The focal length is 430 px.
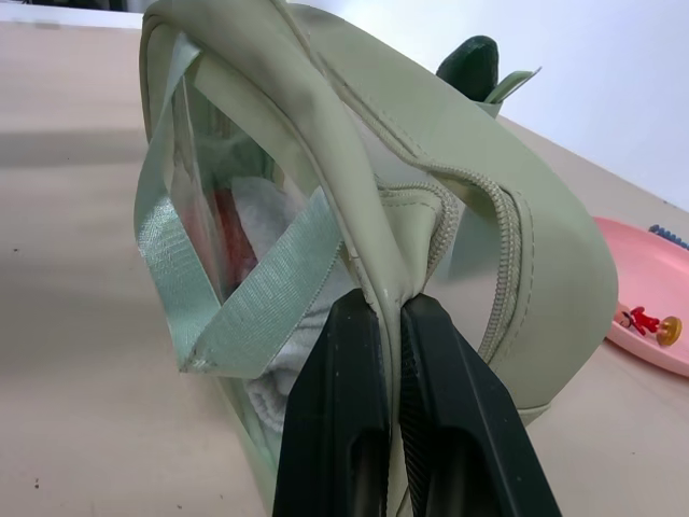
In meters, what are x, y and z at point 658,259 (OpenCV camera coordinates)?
(0.315, 0.001, 0.413)

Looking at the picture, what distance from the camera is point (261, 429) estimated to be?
18.7 cm

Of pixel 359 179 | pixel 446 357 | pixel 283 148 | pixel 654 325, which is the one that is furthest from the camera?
pixel 654 325

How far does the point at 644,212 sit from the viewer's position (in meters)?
0.559

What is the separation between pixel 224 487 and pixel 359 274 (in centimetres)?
14.2

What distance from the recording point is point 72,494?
0.162 m

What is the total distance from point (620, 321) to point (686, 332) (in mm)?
69

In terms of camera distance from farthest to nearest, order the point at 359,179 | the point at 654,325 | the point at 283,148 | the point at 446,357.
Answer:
1. the point at 654,325
2. the point at 283,148
3. the point at 359,179
4. the point at 446,357

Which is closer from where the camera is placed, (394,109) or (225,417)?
(394,109)

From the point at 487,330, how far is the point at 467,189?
0.034m

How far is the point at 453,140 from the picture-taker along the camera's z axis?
0.113 m

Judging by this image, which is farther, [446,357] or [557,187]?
[557,187]

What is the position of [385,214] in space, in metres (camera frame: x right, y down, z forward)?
(0.011, -0.010, 0.100)

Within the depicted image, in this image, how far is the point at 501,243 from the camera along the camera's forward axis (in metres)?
0.096

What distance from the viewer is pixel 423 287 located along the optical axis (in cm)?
8.7

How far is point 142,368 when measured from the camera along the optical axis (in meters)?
0.212

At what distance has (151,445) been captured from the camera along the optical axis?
0.601 feet

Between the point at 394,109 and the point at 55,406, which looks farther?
the point at 55,406

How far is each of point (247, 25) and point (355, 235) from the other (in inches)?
3.36

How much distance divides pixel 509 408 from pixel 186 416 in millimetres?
173

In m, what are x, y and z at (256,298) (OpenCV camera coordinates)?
(-0.023, 0.012, 0.119)

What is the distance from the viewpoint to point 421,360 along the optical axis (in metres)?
0.069

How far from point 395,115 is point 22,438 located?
0.194 meters
